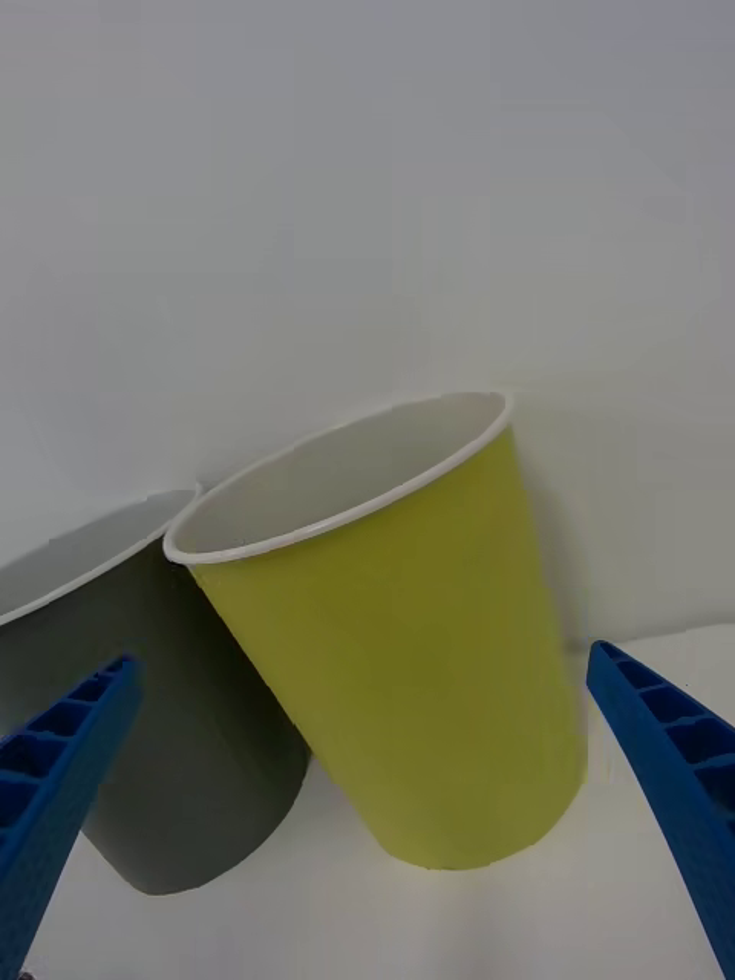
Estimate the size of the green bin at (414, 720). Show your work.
Physical size ~ 28.2 cm
Opposite edges: (326, 431), (427, 867)
Size in the image = sqrt((427 - 326)**2 + (867 - 431)**2) = 448 px
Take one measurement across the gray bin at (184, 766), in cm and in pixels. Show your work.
Physical size ~ 28.3 cm
Opposite edges: (63, 537), (214, 875)
Size in the image = sqrt((214 - 63)**2 + (875 - 537)**2) = 370 px
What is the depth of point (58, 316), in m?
0.46
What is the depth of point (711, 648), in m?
0.41
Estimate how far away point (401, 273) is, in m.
0.39
